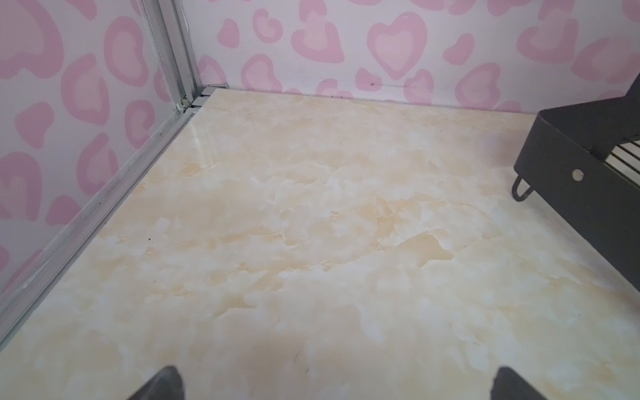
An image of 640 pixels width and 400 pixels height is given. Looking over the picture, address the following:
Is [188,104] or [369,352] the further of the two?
[188,104]

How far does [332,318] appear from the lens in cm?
21.3

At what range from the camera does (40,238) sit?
1.026 ft

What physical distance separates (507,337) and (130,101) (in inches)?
17.61

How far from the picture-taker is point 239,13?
41.8 centimetres

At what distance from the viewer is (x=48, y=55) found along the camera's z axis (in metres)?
0.302

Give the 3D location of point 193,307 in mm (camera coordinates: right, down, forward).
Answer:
(-85, 68, 222)

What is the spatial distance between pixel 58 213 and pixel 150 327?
0.645 ft

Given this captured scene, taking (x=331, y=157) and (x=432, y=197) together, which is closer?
(x=432, y=197)

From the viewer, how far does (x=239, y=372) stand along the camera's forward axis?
0.192 m

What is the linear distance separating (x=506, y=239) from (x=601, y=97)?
0.978ft

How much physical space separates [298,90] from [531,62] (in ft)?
1.000

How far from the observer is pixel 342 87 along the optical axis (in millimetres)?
454

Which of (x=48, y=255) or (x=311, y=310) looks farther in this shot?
(x=48, y=255)

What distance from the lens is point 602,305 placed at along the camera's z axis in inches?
8.38

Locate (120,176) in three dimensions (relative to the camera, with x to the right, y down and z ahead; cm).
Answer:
(-23.7, -2.6, 39.6)

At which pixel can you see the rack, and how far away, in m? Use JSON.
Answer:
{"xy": [632, 213], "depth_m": 0.189}

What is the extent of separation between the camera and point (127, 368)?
0.643 ft
